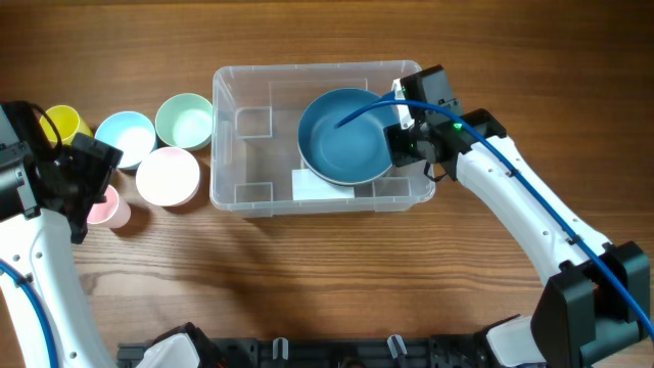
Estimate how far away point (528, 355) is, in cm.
57.9
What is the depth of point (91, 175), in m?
0.61
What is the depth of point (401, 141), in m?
0.74
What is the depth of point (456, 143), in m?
0.55
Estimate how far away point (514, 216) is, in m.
0.49
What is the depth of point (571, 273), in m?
0.42
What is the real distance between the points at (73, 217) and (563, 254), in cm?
57.8
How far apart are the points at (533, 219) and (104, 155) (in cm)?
53.8
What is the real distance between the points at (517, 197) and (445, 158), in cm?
11.2
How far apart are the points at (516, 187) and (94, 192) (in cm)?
51.8
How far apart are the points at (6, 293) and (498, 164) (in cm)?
49.7
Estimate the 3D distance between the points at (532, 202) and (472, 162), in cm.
8.3
